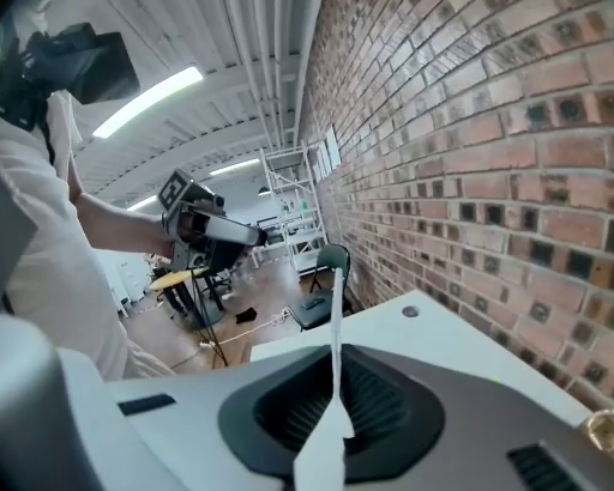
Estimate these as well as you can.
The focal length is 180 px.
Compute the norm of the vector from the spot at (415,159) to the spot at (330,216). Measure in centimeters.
164.5 centimeters
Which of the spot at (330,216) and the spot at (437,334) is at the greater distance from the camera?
the spot at (330,216)
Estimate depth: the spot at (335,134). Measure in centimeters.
115.8 centimeters
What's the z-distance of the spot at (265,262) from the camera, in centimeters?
441.8 centimeters
